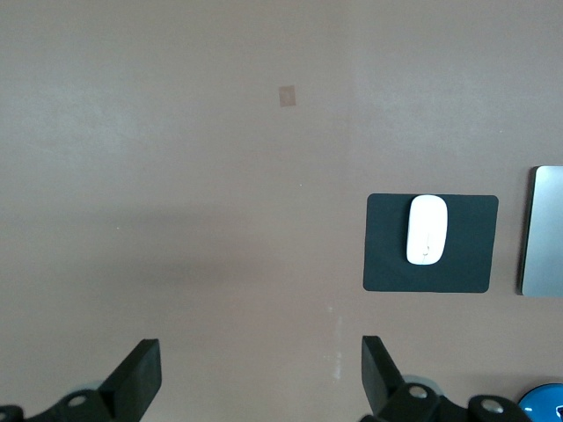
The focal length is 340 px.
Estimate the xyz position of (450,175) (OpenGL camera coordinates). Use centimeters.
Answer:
(26.2, 6.2, -53.3)

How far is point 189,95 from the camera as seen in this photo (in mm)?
524

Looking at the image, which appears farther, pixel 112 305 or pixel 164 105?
pixel 112 305

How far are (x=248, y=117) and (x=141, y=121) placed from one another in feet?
0.56

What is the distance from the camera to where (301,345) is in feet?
1.92

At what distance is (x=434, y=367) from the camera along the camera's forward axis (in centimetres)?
58.6

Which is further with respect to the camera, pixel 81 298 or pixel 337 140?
pixel 81 298

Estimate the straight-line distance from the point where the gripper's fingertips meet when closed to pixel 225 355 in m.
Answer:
0.47

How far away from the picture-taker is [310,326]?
57.9 centimetres

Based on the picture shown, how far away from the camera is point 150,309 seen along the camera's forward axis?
582 millimetres

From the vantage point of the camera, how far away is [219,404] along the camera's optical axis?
23.91 inches

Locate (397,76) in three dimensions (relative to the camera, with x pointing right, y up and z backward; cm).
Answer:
(17.0, 20.9, -51.1)

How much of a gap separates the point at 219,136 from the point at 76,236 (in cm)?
29.5

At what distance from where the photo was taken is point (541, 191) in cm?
52.8

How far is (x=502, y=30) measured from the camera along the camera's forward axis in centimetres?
49.7

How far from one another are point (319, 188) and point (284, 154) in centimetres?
7.7

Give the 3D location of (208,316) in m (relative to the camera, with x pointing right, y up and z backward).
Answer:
(-0.129, -0.175, -0.581)

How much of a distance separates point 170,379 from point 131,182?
351 mm

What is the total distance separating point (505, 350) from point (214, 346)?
50.0cm

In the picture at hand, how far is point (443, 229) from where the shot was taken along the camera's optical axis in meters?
0.53

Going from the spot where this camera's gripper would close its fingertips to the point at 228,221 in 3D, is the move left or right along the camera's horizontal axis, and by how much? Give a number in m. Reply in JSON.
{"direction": "left", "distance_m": 0.080}

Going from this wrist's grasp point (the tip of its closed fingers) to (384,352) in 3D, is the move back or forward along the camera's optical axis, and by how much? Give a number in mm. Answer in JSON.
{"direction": "back", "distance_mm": 32}

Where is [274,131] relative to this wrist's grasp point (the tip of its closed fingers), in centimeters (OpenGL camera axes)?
(-0.4, 19.2, -36.5)

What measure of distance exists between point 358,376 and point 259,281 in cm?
24.1
